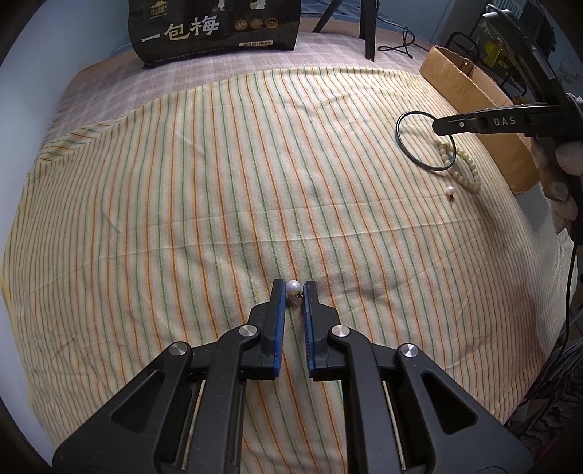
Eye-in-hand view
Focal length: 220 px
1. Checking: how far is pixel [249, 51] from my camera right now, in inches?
9.0in.
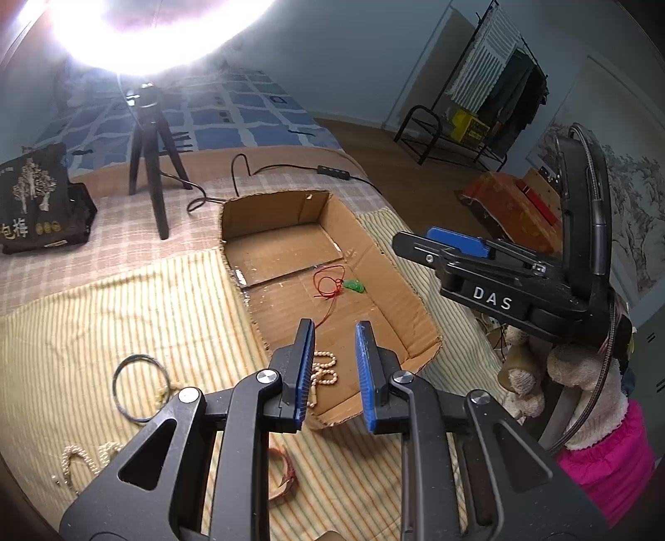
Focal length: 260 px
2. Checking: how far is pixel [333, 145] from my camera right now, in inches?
25.4in.
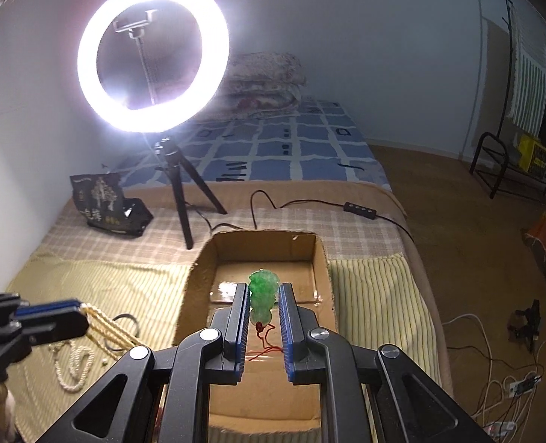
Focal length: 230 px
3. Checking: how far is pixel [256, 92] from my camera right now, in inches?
37.2in.
